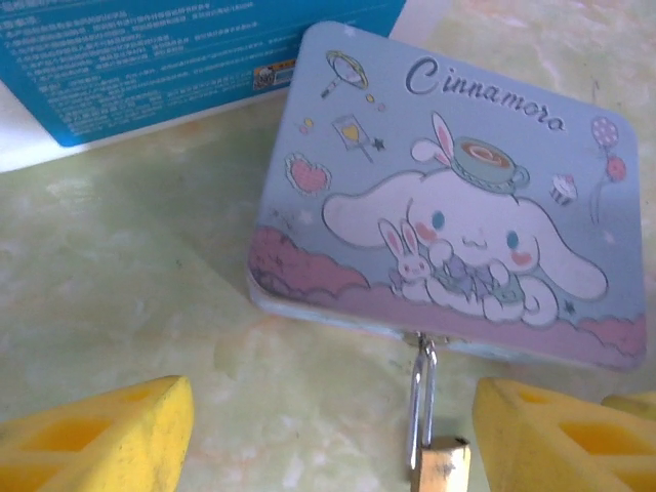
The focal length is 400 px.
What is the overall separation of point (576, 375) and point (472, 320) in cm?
13.8

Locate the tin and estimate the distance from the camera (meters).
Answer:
(451, 205), 0.170 meters

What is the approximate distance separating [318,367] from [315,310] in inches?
3.05

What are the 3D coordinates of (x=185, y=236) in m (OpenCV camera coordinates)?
(-0.077, -0.005, 0.217)

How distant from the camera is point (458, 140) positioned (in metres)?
0.179

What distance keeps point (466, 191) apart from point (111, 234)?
17.8 centimetres

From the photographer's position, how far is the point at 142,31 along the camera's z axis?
150 millimetres

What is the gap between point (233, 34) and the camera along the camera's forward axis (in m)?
0.173

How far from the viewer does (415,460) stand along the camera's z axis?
0.203 meters

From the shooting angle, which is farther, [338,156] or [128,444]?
[338,156]

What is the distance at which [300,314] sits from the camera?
0.166 meters

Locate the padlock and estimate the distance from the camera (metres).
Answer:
(439, 466), 0.196 metres

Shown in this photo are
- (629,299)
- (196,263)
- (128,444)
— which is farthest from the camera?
(196,263)

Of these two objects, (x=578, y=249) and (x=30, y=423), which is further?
(x=578, y=249)

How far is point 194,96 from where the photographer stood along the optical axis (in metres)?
0.203

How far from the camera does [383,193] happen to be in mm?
165

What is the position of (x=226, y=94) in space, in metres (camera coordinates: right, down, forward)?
(-0.054, -0.080, 0.213)

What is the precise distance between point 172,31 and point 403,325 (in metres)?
0.145

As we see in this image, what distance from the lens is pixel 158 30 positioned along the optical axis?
0.153 m
